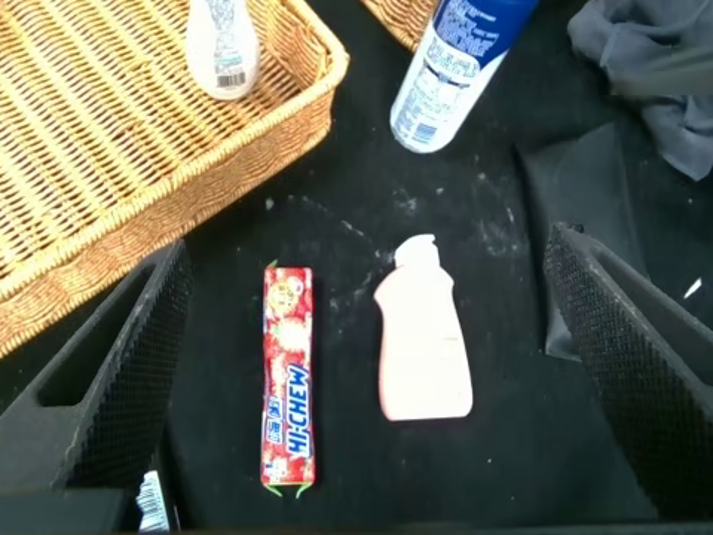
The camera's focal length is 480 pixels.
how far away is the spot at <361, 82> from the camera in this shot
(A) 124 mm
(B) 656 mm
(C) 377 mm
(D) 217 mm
C
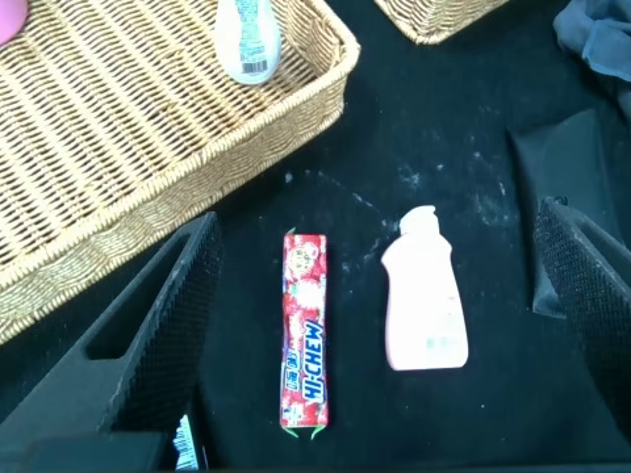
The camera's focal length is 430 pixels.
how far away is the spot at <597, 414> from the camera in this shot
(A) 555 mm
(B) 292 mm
B
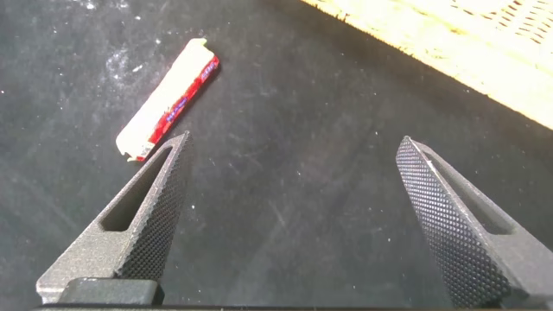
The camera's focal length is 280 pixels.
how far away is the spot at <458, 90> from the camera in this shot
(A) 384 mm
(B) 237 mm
B
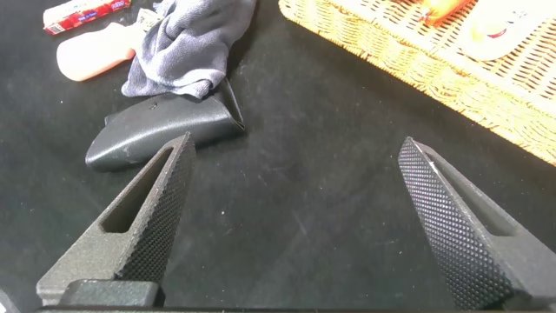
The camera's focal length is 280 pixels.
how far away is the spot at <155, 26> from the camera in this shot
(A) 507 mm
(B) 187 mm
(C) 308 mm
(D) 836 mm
C
